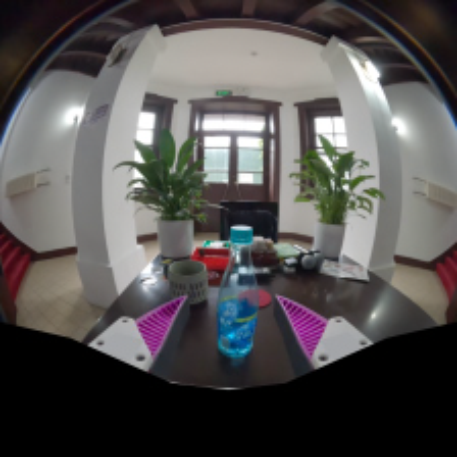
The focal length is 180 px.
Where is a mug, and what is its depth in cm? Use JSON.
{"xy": [188, 278], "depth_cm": 39.1}
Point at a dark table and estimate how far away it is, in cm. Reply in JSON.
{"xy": [205, 351], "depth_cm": 26.6}
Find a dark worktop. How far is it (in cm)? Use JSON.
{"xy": [347, 307], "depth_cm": 36.6}
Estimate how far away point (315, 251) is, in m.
0.658
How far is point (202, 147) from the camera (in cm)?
370.5
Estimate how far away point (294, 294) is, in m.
0.462
